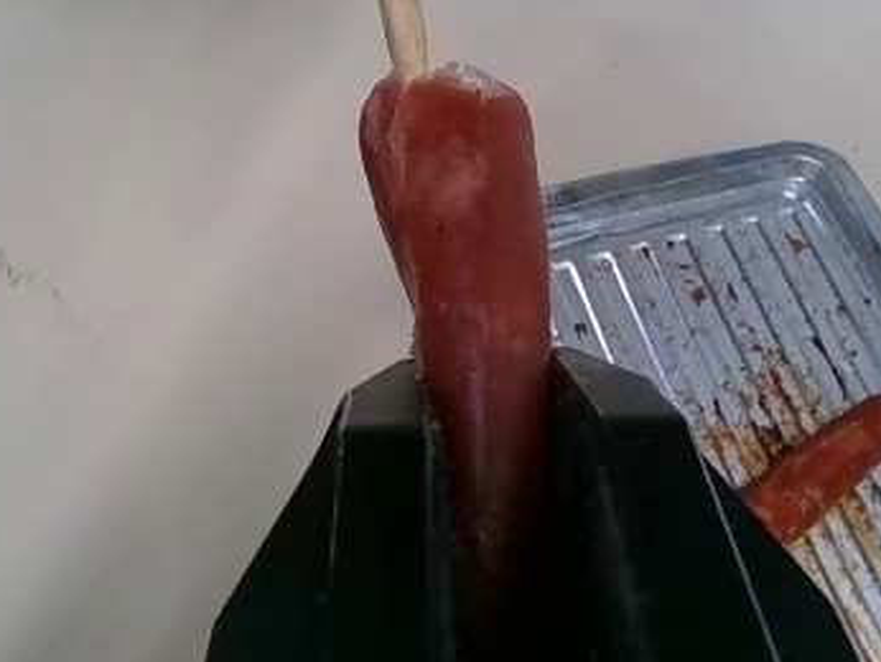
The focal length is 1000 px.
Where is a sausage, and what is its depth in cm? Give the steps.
Pixel: (808, 479)
Edge pixels: (811, 439), (854, 487)
Apparent size = √((854 - 811)² + (487 - 439)²) = 64 px
Actual size ≈ 1.6 cm
Depth = focal length × actual size / apparent size = 1000 × 1.6 / 64 = 25.0 cm
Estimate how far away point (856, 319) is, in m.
0.285
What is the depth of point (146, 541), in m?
0.253
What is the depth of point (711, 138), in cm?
31.7
